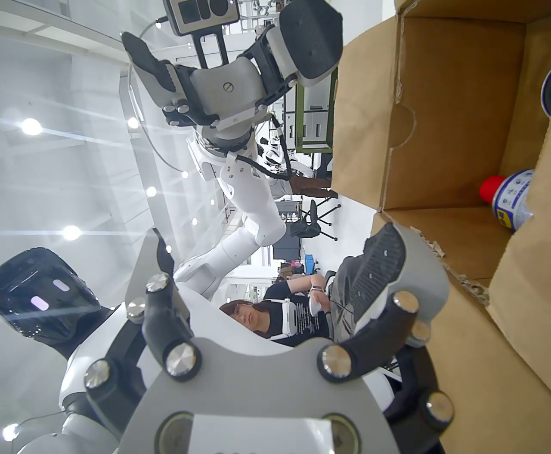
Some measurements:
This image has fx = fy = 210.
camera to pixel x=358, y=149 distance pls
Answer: Its depth is about 32.5cm.
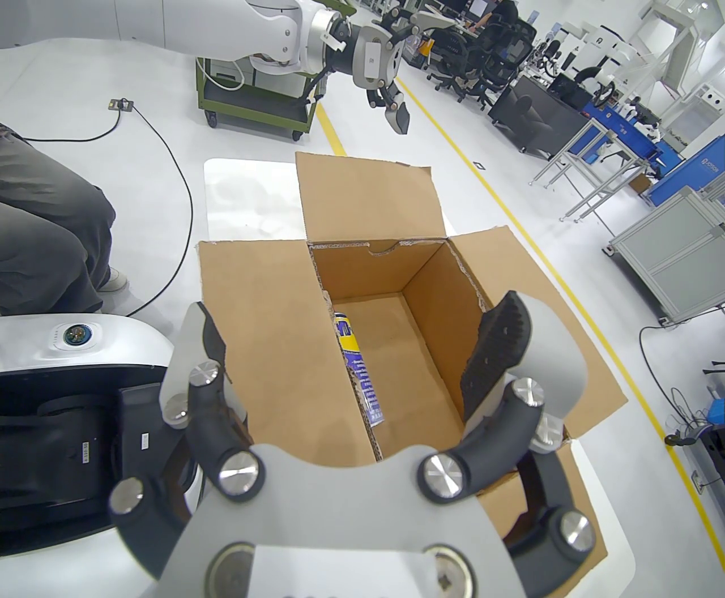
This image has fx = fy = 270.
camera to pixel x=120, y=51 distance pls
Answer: Its depth is about 181.6cm.
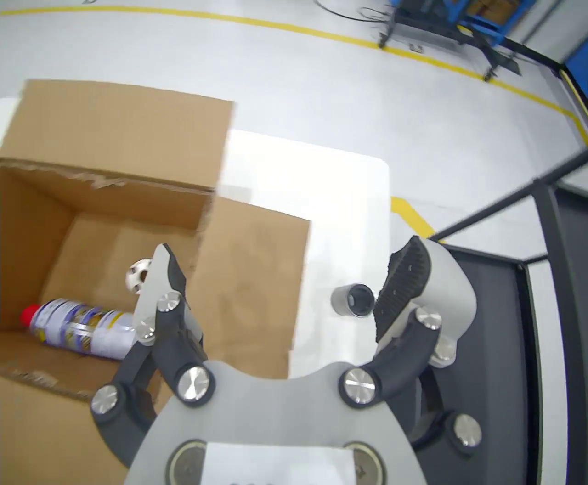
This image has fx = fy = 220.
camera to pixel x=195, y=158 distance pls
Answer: Its depth is about 26.2cm.
